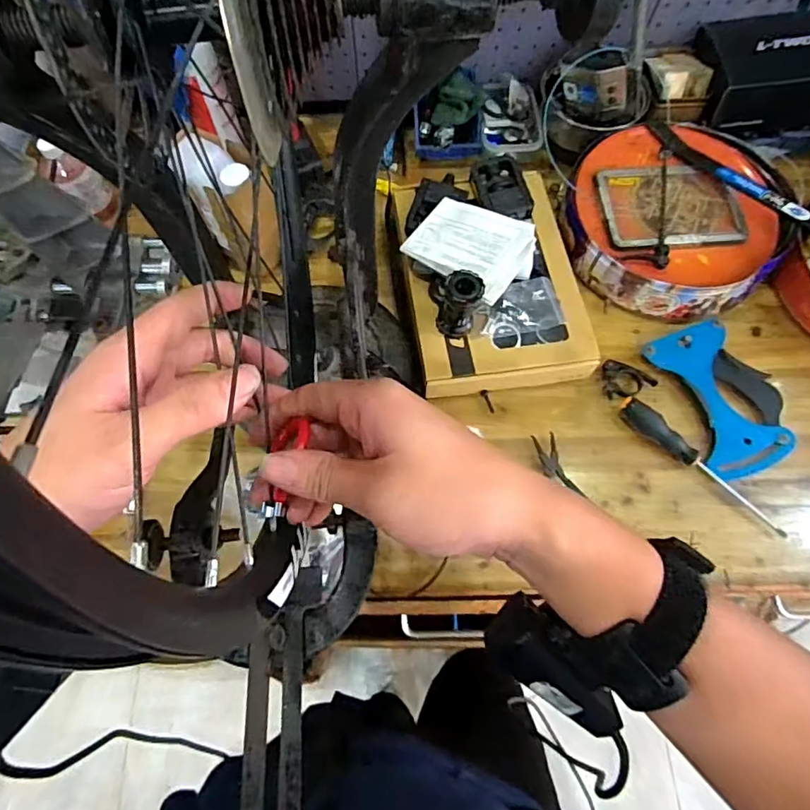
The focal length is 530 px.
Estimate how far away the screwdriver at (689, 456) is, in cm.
64.9
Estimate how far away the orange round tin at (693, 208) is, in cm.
75.9
